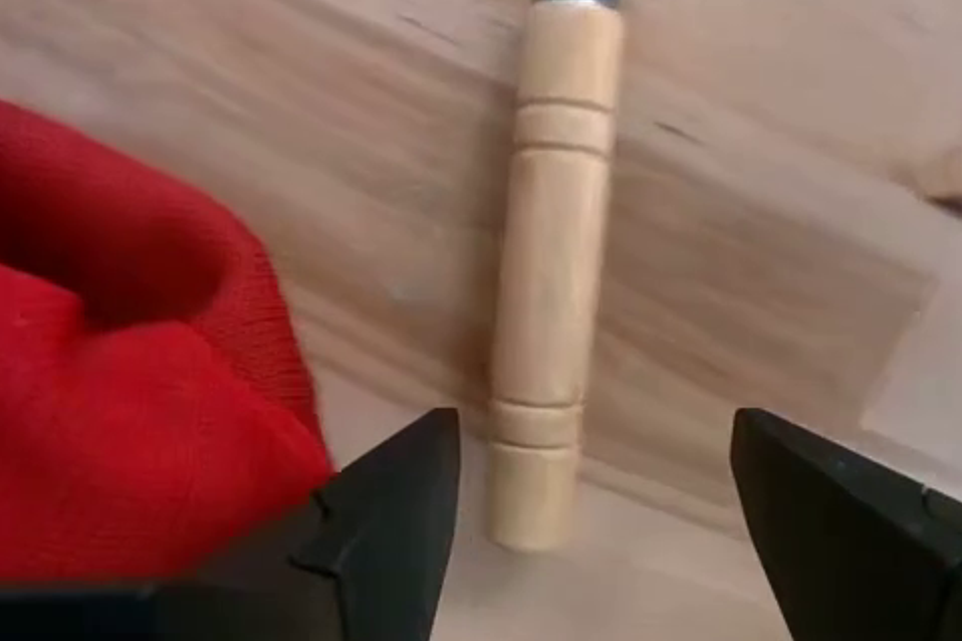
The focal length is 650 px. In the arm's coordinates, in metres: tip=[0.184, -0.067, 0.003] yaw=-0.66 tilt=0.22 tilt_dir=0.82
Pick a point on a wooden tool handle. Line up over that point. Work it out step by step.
Wooden tool handle: at (551, 278)
Spot straight below the gripper: (596, 396)
Error right in the picture: about -0.010 m
Error up in the picture: about 0.025 m
Picture right, in the arm's axes = (cos(yaw), sin(yaw)) = (cos(-0.66), sin(-0.66)) = (0.790, -0.613)
Picture up, in the arm's axes = (-sin(yaw), cos(yaw)) = (0.613, 0.790)
Move = error right * picture right + error up * picture up = -0.010 * (0.790, -0.613) + 0.025 * (0.613, 0.790) = (0.007, 0.026) m
Goal = tip + move = (0.184, -0.067) + (0.007, 0.026) = (0.191, -0.041) m
Length of the move = sqrt(0.007^2 + 0.026^2) = 0.027 m
Lined up already (within 0.02 m)? 0.027 >= 0.02, so no
